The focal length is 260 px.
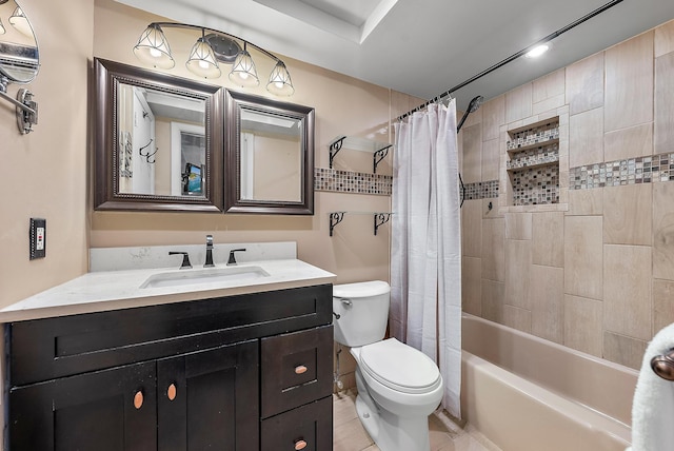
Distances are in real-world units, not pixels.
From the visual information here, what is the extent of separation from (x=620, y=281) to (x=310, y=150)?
201 cm

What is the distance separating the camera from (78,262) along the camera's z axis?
1.12 m

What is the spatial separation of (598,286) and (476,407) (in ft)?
3.47

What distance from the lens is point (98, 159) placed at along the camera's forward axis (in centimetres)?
120

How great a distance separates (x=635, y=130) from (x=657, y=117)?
0.09 metres

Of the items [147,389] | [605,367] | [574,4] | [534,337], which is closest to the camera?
[147,389]

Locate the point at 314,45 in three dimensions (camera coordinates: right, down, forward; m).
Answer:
(-0.14, -1.08, 1.55)

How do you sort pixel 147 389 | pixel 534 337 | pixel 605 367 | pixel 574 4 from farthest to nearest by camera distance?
pixel 534 337 → pixel 605 367 → pixel 574 4 → pixel 147 389

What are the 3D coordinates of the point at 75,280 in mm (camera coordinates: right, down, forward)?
(-1086, 229, 1066)

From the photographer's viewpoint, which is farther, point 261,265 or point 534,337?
point 534,337

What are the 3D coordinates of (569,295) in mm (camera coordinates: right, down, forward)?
(1550, 468, 1716)

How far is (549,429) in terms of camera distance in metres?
1.20

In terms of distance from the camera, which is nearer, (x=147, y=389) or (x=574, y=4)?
(x=147, y=389)

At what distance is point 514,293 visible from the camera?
2014 millimetres

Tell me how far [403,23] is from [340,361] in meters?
2.14

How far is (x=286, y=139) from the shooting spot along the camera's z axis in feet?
5.37

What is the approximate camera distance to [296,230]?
1.70 meters

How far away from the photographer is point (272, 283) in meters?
1.04

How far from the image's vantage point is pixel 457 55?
1.62 m

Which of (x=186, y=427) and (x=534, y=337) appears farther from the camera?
(x=534, y=337)

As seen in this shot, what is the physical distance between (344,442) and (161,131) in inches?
77.3

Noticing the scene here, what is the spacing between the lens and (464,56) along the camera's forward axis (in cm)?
164

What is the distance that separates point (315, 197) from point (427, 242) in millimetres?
794
